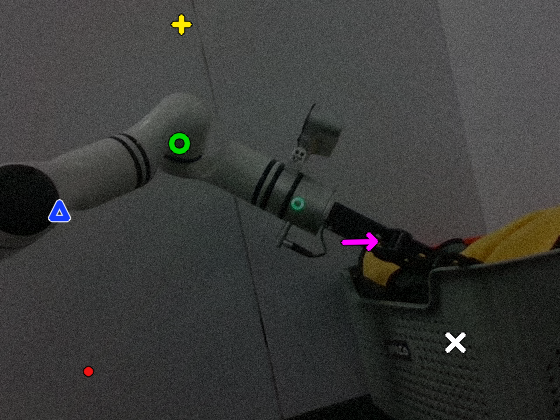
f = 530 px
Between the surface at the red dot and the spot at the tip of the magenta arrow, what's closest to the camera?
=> the spot at the tip of the magenta arrow
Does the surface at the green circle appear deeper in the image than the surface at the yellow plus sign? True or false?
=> false
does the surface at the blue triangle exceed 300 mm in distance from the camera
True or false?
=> true
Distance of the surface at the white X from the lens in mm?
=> about 491 mm
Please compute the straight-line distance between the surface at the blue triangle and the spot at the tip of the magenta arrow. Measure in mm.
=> about 323 mm
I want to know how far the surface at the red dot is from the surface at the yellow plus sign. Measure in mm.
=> about 493 mm
